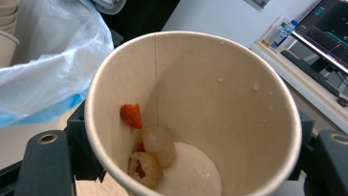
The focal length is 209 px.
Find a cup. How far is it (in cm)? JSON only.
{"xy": [199, 112], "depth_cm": 13.4}
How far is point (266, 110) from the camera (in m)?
0.084
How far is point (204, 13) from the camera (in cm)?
156.2
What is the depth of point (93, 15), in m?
0.275
